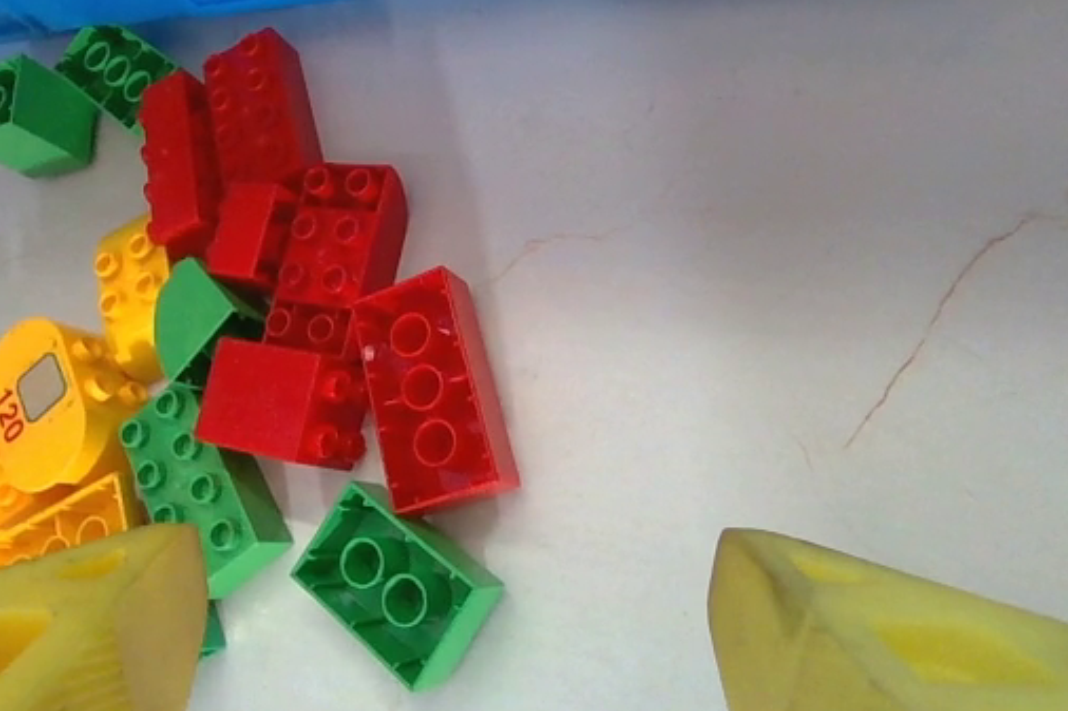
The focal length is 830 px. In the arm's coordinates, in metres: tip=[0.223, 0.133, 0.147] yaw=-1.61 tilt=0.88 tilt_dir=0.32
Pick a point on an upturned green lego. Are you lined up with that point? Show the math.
Upturned green lego: pixel (399, 583)
Spot straight below the gripper: (665, 565)
Offset right in the picture: about -0.066 m
Offset up in the picture: about -0.005 m
Picture right, in the arm's axes = (cos(yaw), sin(yaw)) = (cos(-1.61), sin(-1.61)) = (-0.039, -0.999)
Picture up, in the arm's axes = (-sin(yaw), cos(yaw)) = (0.999, -0.039)
Move = offset right * picture right + offset up * picture up = -0.066 * (-0.039, -0.999) + (-0.005) * (0.999, -0.039) = (-0.002, 0.066) m
Goal = tip + move = (0.223, 0.133) + (-0.002, 0.066) = (0.221, 0.199) m
Length of the move = sqrt((-0.002)^2 + 0.066^2) = 0.066 m
Lined up (within 0.02 m)? 0.066 >= 0.02, so no
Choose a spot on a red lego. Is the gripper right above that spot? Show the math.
Red lego: pixel (435, 389)
Spot straight below the gripper: (665, 565)
Offset right in the picture: about -0.057 m
Offset up in the picture: about 0.047 m
Picture right, in the arm's axes = (cos(yaw), sin(yaw)) = (cos(-1.61), sin(-1.61)) = (-0.039, -0.999)
Picture up, in the arm's axes = (-sin(yaw), cos(yaw)) = (0.999, -0.039)
Move = offset right * picture right + offset up * picture up = -0.057 * (-0.039, -0.999) + 0.047 * (0.999, -0.039) = (0.049, 0.055) m
Goal = tip + move = (0.223, 0.133) + (0.049, 0.055) = (0.272, 0.188) m
Length of the move = sqrt(0.049^2 + 0.055^2) = 0.074 m
Lined up (within 0.02 m)? 0.074 >= 0.02, so no
